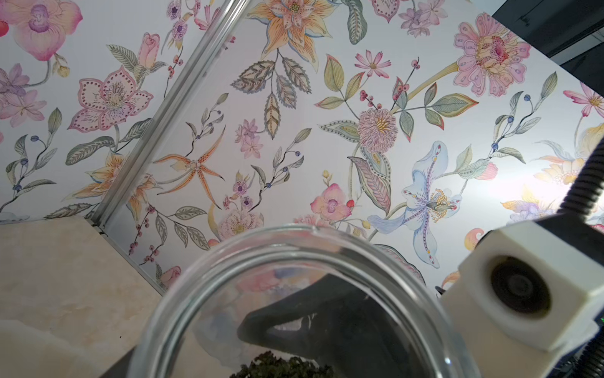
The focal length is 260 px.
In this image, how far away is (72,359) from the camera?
134mm

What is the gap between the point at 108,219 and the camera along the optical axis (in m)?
0.69

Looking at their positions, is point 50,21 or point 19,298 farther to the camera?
point 19,298

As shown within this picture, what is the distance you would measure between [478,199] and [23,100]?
0.88m

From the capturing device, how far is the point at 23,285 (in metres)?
0.42

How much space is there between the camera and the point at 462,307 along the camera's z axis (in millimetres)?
116

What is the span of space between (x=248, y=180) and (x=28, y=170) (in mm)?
424

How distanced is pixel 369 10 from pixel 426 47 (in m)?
0.15

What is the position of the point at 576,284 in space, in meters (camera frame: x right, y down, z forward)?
(0.083, 0.027, 0.081)

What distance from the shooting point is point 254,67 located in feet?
2.15

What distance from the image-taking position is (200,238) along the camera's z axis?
2.221ft

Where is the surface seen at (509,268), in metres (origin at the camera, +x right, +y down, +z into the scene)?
(0.077, 0.028, 0.099)

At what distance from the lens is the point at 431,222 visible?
0.61 m

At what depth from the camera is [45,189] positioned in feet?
1.69

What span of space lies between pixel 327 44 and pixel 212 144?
36.6cm

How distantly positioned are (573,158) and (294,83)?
62.5cm

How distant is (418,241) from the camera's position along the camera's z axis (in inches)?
24.22

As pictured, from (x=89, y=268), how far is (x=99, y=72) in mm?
376

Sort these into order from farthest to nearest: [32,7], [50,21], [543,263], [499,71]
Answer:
[499,71] > [50,21] > [32,7] > [543,263]

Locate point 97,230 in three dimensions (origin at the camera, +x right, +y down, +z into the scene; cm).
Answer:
(-54.3, 10.4, 65.7)

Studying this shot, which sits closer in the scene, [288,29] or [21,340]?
[21,340]

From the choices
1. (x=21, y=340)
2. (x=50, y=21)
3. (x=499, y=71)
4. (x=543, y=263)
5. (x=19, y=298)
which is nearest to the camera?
(x=543, y=263)

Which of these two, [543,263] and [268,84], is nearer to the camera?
[543,263]
